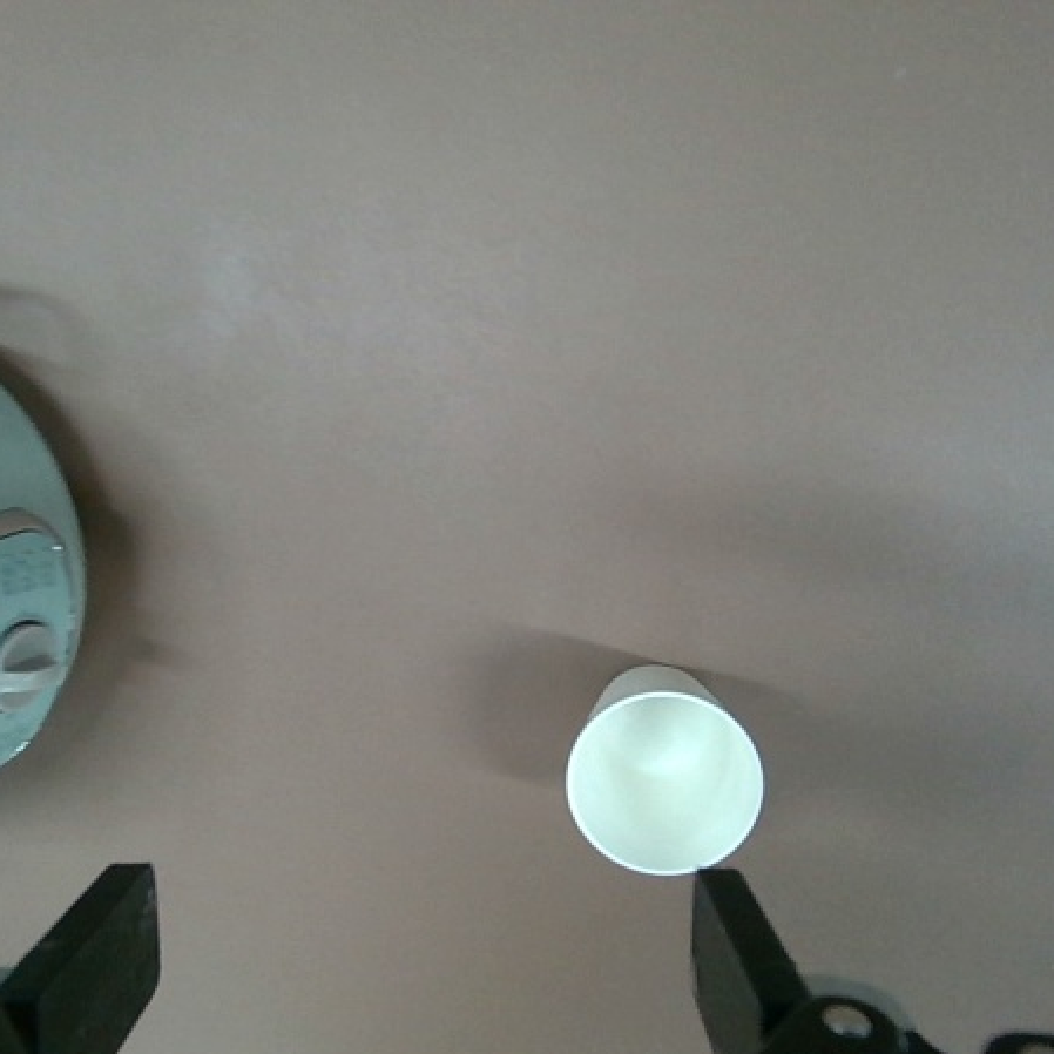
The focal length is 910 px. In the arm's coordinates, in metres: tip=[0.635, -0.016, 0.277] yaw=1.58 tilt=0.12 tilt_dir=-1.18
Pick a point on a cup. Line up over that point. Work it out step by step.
Cup: at (696, 773)
Spot straight below the gripper: (527, 624)
Offset right in the image ≈ 0.077 m
Offset up in the image ≈ -0.062 m
Image right, in the arm's axes = (cos(yaw), sin(yaw)) = (cos(1.58), sin(1.58)) = (-0.009, 1.000)
Image up, in the arm's axes = (-sin(yaw), cos(yaw)) = (-1.000, -0.009)
Move = offset right × image right + offset up × image up = 0.077 × (-0.009, 1.000) + (-0.062) × (-1.000, -0.009) = (0.061, 0.078) m
New position = tip + move = (0.635, -0.016) + (0.061, 0.078) = (0.696, 0.062) m
Distance to move = √(0.061² + 0.078²) = 0.099 m
Lined up already (within 0.02 m)? 0.099 ≥ 0.02, so no
